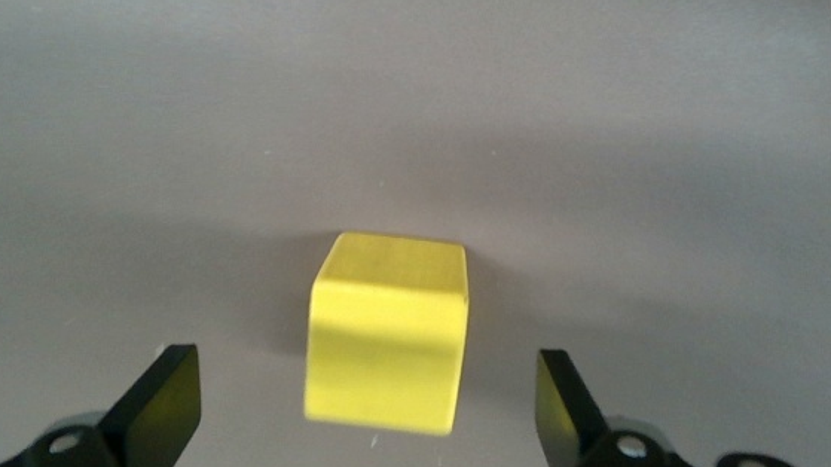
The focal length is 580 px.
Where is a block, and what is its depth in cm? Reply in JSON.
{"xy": [388, 293], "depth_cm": 17.9}
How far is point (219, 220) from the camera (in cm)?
22.8
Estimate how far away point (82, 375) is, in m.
0.245
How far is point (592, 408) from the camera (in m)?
0.118
